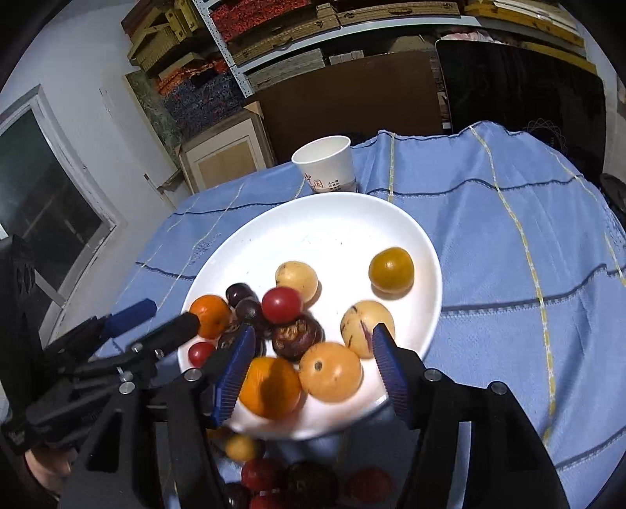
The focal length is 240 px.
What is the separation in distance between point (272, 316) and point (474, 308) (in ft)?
0.535

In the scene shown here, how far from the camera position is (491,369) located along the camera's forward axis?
0.129m

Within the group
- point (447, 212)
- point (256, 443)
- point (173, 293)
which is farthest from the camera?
point (173, 293)

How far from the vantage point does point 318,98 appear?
0.897 metres

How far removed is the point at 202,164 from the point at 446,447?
1.515 metres

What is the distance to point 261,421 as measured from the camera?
143 millimetres

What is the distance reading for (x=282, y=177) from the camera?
0.421m

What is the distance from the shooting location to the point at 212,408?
2.46 inches

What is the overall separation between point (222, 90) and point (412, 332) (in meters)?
1.437

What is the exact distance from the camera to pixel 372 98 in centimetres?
83.8

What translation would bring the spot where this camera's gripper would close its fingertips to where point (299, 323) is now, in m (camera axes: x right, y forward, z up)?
(-0.013, 0.056, -0.008)

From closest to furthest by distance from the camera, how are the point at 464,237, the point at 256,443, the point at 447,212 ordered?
the point at 256,443 < the point at 464,237 < the point at 447,212

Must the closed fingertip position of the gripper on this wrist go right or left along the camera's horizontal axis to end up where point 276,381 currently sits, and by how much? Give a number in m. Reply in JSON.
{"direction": "left", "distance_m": 0.026}

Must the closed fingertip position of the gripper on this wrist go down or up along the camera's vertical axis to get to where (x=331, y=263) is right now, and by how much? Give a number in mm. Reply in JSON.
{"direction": "up", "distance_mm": 40}

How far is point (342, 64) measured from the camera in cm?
75.2

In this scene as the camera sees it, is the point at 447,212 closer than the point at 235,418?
No

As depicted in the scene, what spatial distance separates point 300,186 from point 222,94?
1.145 meters

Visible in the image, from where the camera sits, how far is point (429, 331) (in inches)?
5.34

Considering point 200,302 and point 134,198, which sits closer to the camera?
point 200,302

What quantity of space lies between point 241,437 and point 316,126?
116.6 centimetres

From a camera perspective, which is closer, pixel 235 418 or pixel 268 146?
pixel 235 418

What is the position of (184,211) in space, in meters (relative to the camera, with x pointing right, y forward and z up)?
(-0.318, 0.519, 0.135)

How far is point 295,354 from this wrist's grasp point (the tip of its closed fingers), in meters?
0.052

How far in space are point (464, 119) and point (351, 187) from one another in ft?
2.909

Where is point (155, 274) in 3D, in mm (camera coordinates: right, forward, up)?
(-298, 379, -15)

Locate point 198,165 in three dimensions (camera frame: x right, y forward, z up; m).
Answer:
(-0.699, 1.233, 0.608)

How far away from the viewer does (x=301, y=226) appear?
285 mm
